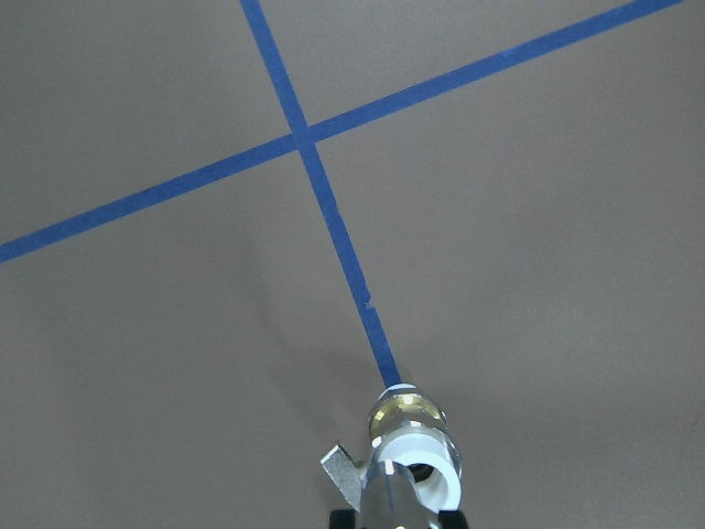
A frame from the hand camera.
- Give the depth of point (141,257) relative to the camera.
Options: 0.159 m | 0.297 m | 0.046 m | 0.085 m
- 0.297 m
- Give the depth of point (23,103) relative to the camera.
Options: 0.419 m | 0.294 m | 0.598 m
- 0.294 m
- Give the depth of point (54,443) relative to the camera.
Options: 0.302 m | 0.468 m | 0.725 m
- 0.302 m
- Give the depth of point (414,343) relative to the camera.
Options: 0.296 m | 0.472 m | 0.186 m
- 0.296 m
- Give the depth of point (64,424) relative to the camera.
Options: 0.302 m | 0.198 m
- 0.302 m
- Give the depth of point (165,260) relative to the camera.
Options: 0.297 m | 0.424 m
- 0.297 m
